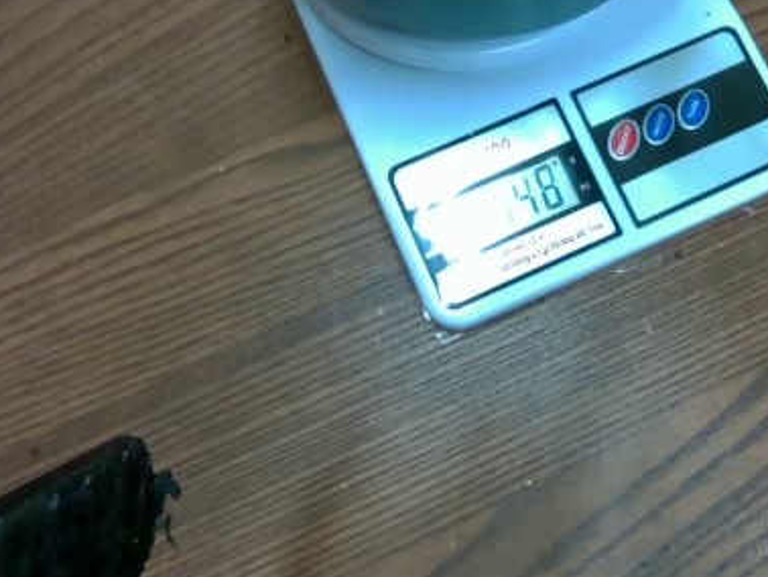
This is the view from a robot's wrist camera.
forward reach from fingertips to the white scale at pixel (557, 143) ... 160 mm.
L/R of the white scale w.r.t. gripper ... Right.
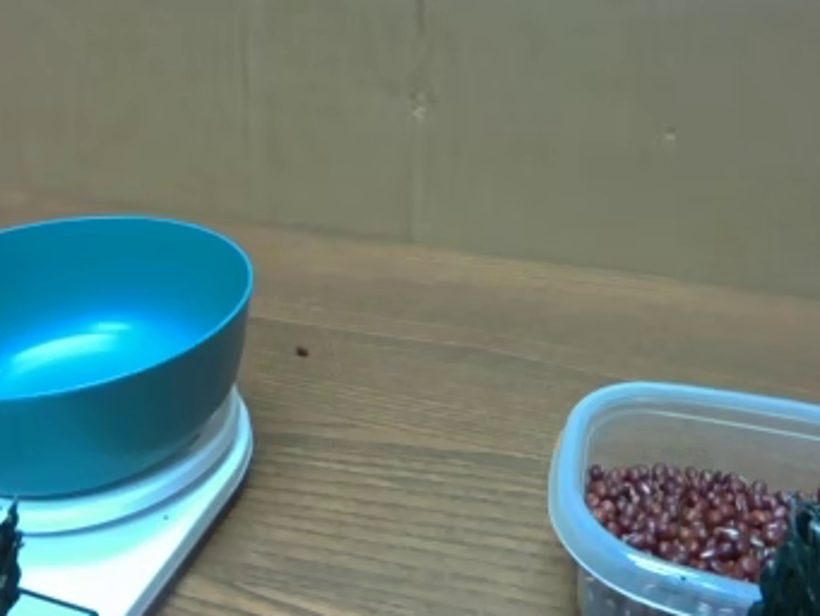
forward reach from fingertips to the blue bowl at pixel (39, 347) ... 271 mm.
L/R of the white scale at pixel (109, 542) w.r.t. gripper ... Left.
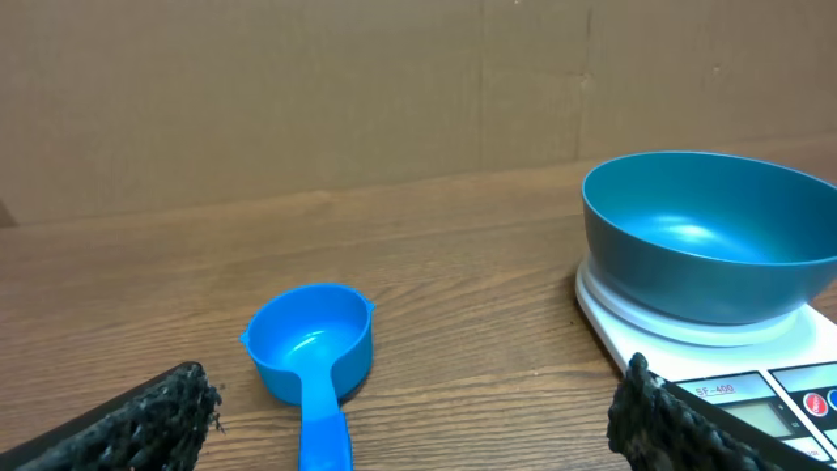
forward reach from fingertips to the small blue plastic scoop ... 191 mm.
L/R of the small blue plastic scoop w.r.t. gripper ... Left.
